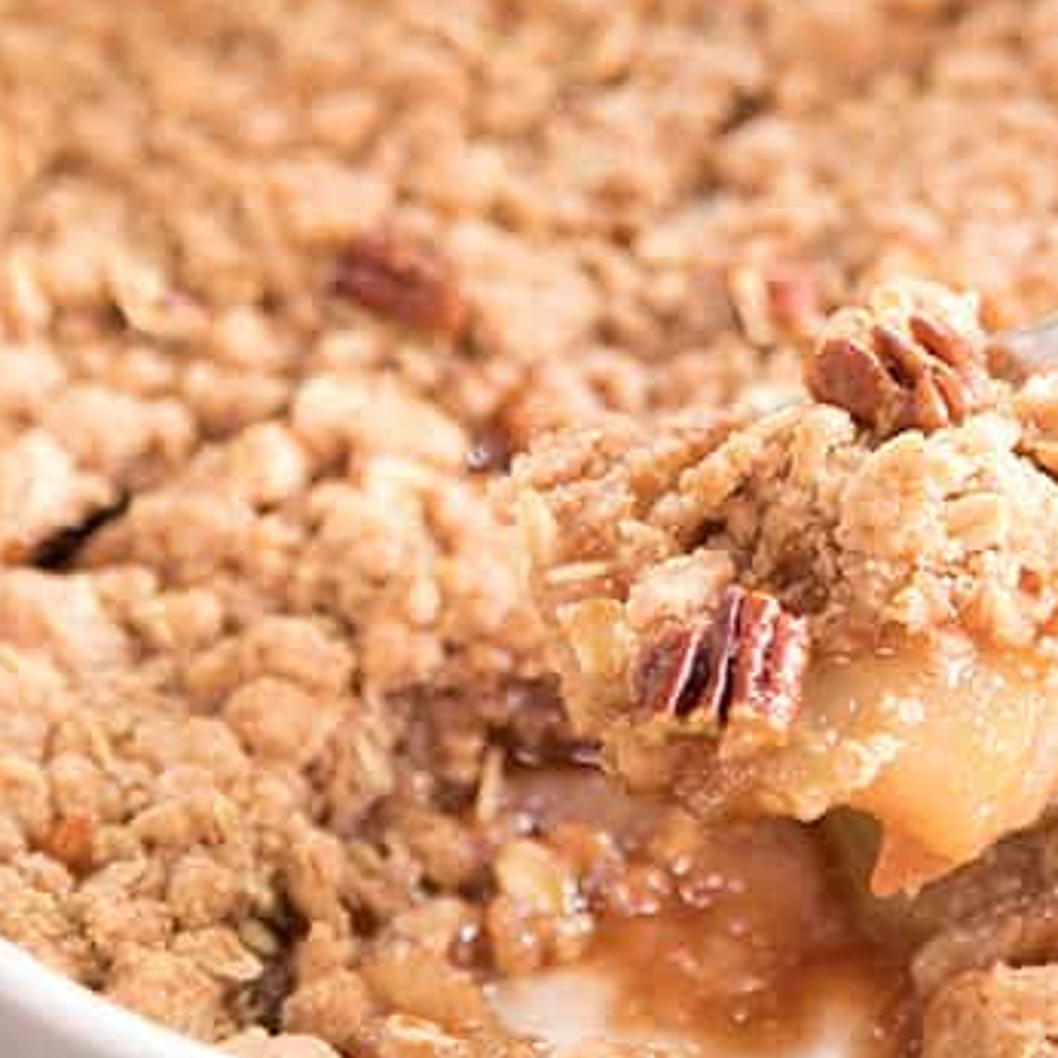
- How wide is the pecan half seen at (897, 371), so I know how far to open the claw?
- 1.4 cm
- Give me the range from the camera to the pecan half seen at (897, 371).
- 66.3 cm
